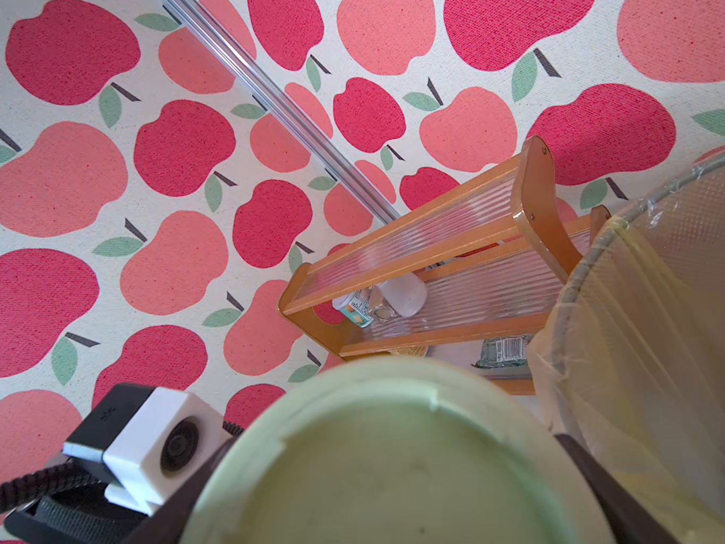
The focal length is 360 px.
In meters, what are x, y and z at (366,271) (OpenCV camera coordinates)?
(0.008, -0.002, 0.481)

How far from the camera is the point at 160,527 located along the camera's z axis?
0.070 metres

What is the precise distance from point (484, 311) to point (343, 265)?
0.225m

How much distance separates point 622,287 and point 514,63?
0.330 metres

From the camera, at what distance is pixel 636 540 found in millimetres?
60

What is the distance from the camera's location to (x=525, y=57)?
1.395 feet

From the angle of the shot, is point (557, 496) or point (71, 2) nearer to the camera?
point (557, 496)

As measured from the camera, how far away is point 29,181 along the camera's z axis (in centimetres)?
60.1

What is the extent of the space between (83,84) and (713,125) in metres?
0.916

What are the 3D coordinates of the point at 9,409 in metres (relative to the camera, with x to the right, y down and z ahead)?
(-0.520, 0.188, 0.592)

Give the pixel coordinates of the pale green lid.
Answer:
(395,478)

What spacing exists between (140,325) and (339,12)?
1.938ft

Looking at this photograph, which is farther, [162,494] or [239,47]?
[239,47]

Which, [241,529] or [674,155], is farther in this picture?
[674,155]

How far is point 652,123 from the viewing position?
392 millimetres

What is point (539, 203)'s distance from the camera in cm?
29.3

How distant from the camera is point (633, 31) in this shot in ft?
1.118

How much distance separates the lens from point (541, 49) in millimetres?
406
